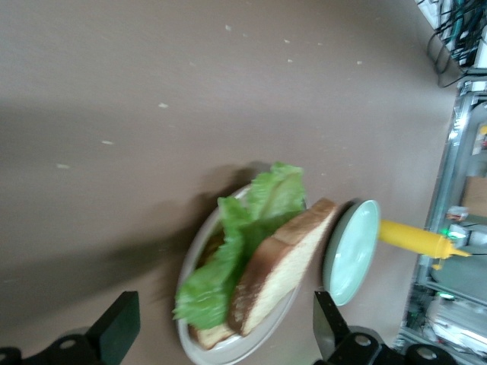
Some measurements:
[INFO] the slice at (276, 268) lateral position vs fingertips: Right by 3 cm.
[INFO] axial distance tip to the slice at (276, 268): 6 cm.
